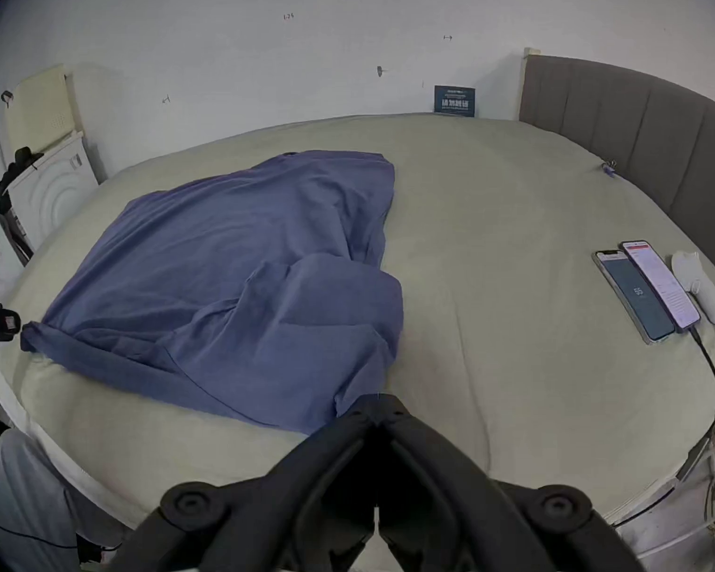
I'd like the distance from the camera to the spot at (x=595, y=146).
18.0 in.
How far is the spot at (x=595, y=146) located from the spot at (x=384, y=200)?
approx 26.1 in
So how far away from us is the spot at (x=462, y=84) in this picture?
Estimated at 32.0 in.
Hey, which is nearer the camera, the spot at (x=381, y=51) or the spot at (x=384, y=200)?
The spot at (x=384, y=200) is in front.
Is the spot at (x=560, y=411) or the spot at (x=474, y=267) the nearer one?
That's the spot at (x=560, y=411).
